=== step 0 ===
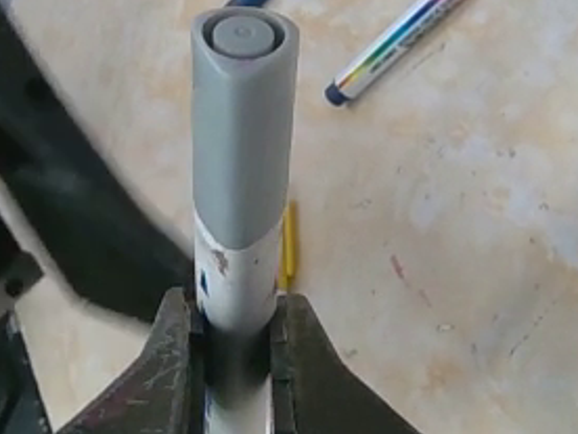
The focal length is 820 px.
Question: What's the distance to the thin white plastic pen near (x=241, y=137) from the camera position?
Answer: Approximately 94 mm

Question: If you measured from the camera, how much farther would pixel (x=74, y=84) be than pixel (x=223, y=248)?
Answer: Approximately 442 mm

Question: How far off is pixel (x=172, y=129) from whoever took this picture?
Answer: Approximately 428 mm

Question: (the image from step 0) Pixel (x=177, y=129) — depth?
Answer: Approximately 426 mm

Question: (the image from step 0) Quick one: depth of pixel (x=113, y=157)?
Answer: Approximately 476 mm

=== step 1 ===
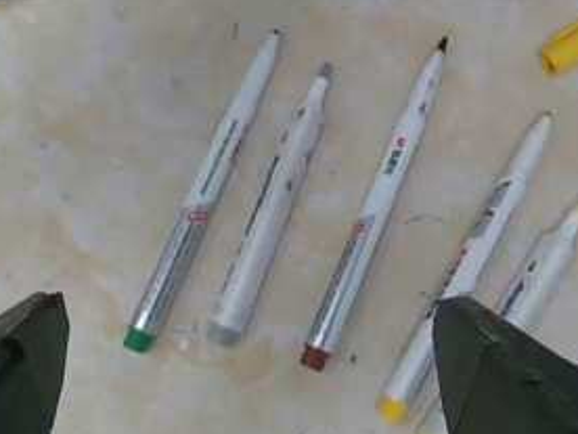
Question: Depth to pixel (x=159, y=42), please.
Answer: Approximately 315 mm

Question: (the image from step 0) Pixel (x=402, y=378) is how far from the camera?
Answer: Approximately 269 mm

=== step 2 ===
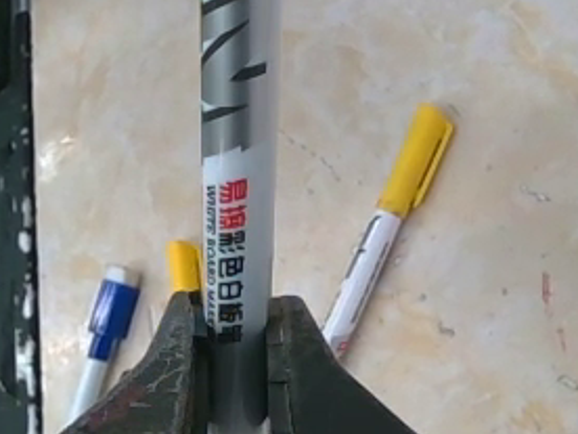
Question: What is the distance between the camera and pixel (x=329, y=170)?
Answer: Approximately 321 mm

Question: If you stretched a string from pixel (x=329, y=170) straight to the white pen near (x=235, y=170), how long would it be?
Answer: Approximately 214 mm

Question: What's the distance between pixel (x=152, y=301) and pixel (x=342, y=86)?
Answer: Approximately 120 mm

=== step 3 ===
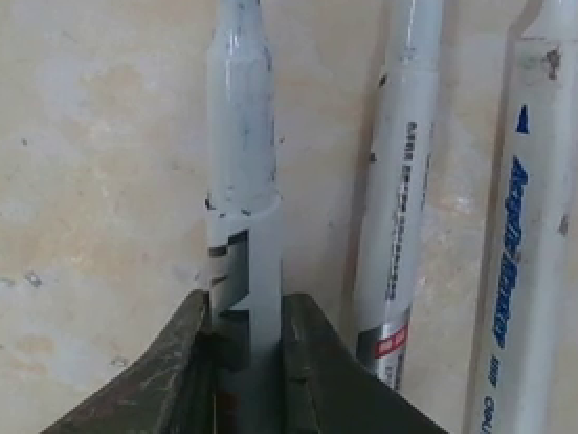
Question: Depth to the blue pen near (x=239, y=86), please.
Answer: Approximately 111 mm

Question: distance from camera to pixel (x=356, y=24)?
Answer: Approximately 140 mm

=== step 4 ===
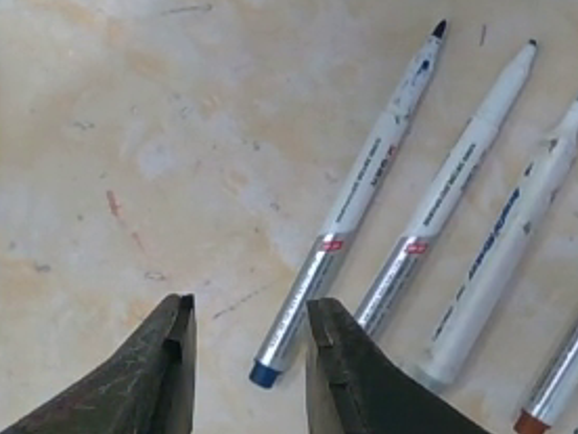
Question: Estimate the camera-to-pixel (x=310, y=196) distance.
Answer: Approximately 282 mm

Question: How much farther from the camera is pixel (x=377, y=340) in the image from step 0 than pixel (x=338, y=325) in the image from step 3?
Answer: 129 mm

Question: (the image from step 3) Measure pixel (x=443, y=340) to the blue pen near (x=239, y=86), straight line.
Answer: Approximately 69 mm

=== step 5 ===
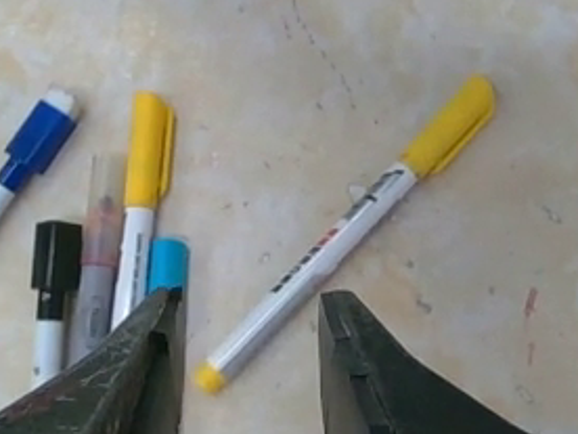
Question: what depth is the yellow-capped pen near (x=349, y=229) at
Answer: Approximately 274 mm

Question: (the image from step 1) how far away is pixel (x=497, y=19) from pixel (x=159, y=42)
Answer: Approximately 132 mm

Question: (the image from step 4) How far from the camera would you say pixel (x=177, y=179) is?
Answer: Approximately 291 mm

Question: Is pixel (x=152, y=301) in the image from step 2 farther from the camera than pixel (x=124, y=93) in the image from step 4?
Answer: Yes

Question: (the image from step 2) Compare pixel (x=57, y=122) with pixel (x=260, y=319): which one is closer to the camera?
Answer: Pixel (x=260, y=319)

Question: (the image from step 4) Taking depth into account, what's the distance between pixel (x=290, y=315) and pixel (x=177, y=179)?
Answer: Approximately 63 mm

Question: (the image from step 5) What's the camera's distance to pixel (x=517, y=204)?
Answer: Approximately 284 mm

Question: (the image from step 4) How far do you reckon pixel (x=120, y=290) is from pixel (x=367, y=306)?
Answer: Approximately 89 mm

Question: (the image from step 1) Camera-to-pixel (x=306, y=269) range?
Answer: Approximately 306 mm

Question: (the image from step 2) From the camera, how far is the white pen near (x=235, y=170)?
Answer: Approximately 108 mm

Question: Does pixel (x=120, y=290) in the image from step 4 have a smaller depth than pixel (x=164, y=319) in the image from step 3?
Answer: No

